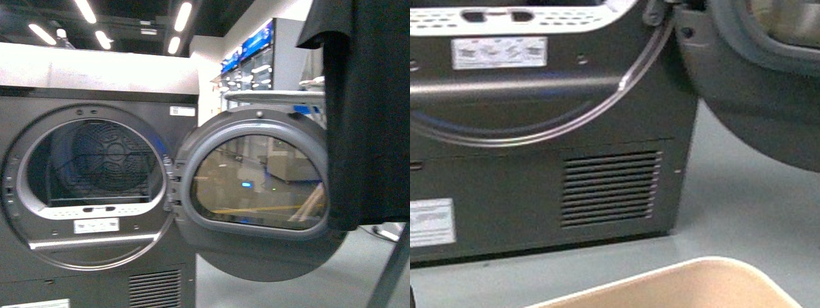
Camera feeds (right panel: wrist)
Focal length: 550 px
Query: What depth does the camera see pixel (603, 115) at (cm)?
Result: 83.6 cm from the camera.
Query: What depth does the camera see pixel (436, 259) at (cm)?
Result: 85.5 cm from the camera.
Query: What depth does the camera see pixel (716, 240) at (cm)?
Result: 101.7 cm from the camera.
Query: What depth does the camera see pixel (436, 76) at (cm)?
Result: 74.8 cm from the camera.
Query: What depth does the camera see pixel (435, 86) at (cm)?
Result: 74.7 cm from the camera.
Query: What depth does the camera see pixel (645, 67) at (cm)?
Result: 82.6 cm from the camera.
